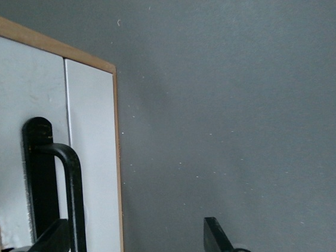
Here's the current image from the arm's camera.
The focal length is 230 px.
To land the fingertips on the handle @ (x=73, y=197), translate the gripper 4.8 centimetres left, 2.2 centimetres up and 1.2 centimetres forward.
